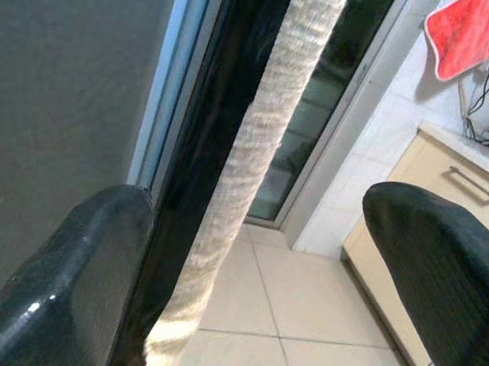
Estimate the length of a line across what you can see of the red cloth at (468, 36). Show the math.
Actual size ≈ 19.5 cm
Opposite edges: (450, 3), (482, 62)
Size in pixels = √((482 - 450)² + (62 - 3)²) = 67 px
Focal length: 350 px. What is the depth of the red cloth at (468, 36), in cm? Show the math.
Depth = focal length · actual size / size in pixels = 350 · 19.5 / 67 = 101.9 cm
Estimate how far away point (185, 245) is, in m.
0.12
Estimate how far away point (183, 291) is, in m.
0.13
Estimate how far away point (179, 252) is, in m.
0.12
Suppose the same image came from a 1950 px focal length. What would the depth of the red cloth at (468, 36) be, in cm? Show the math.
Depth = focal length · actual size / size in pixels = 1950 · 19.5 / 67 = 567.5 cm
